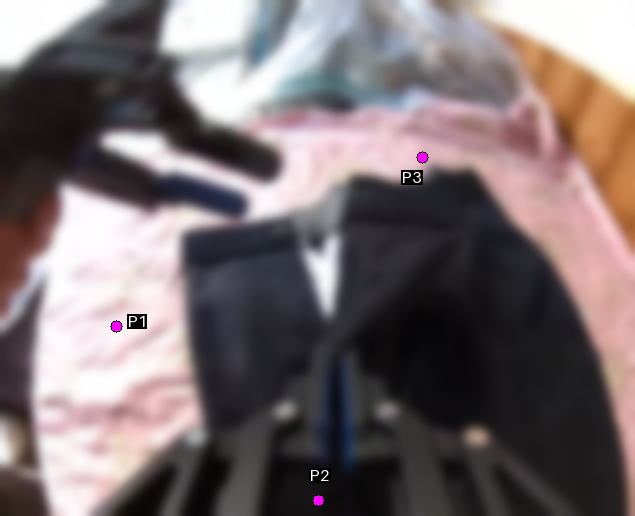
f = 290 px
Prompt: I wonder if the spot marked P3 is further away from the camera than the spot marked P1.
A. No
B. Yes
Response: B. Yes

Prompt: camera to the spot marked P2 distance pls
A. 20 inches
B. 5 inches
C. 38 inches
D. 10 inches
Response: B. 5 inches

